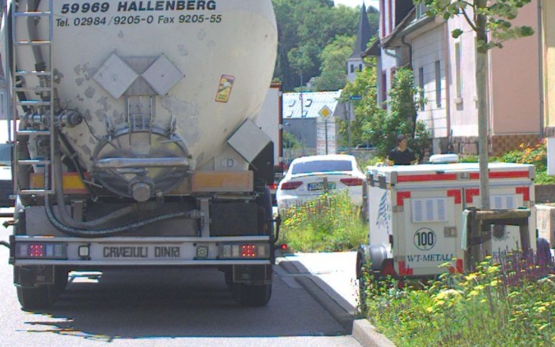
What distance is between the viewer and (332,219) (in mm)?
33693

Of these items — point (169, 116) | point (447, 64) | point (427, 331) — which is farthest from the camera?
point (447, 64)

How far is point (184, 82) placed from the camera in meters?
19.0

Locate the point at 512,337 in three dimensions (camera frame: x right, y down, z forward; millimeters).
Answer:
(1436, 993, 13553)

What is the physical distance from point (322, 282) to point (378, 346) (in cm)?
798

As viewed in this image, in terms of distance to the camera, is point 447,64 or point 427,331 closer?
point 427,331

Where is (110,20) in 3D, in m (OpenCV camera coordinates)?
(-1.44, -1.31, 19.11)

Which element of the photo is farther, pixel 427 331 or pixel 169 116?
pixel 169 116

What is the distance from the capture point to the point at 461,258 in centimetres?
1945

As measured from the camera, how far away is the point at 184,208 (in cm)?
1980

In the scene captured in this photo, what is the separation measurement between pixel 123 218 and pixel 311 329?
1904mm

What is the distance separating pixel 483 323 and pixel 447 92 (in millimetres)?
54345

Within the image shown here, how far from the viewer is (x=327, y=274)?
27776 mm

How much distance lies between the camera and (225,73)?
19208 mm

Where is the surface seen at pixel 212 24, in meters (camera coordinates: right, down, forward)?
(-0.56, -1.28, 19.14)

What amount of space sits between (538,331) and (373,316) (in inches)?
211

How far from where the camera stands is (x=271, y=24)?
1940 centimetres

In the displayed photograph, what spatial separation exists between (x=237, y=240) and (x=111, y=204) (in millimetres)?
1303

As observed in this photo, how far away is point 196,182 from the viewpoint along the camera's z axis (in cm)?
1941

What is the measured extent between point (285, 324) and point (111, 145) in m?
2.27

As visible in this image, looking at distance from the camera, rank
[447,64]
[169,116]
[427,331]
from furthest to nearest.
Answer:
1. [447,64]
2. [169,116]
3. [427,331]

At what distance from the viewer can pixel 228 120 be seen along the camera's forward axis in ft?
63.6
